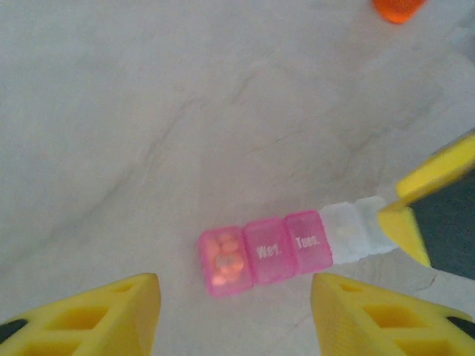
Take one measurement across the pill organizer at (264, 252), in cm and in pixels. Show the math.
Real size ~ 3.8 cm
Opposite edges: (289, 214), (301, 272)
Size in the image = sqrt((301 - 289)**2 + (272 - 214)**2) = 59 px
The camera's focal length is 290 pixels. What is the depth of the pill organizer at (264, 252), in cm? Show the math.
Distance = focal length * real size / size in the image = 290 * 3.8 / 59 = 18.7 cm
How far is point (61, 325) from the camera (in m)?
0.066
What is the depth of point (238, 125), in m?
0.235
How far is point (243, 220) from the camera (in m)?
0.210
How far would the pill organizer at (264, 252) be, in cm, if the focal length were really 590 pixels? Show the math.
Distance = focal length * real size / size in the image = 590 * 3.8 / 59 = 38.0 cm
